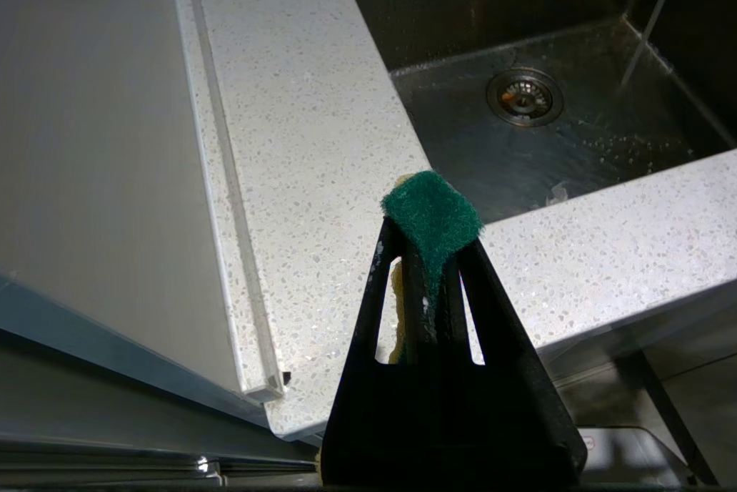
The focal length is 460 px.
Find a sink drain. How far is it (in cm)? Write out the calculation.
Position in the image: (525, 94)
Edges: (487, 97), (561, 97)
Size in the image = 561 - 487 = 74 px
Actual size ≈ 11.7 cm
Distance from the camera = focal length × actual size / size in the image = 460 × 11.7 / 74 = 72.7 cm
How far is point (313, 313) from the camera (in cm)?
31.9
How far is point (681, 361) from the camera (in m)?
0.976
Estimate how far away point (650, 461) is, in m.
0.816
